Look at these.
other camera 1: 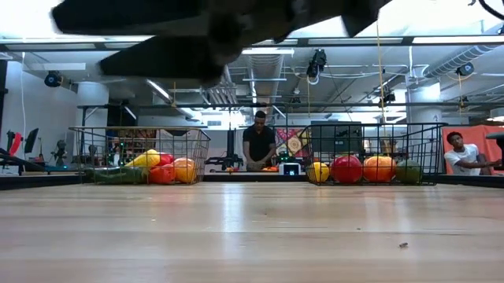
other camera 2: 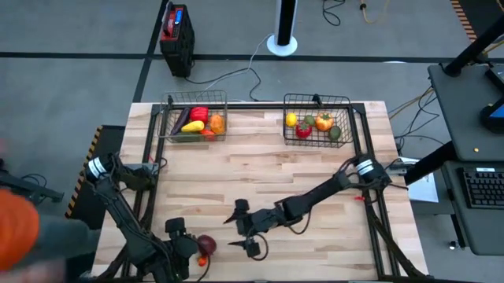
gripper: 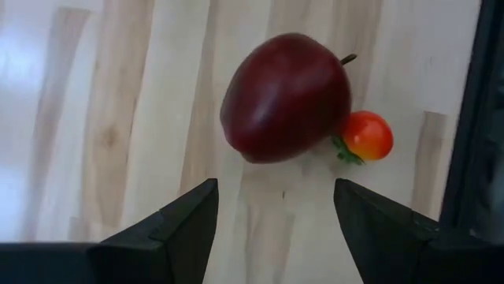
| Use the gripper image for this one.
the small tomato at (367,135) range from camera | 6.0 inches |
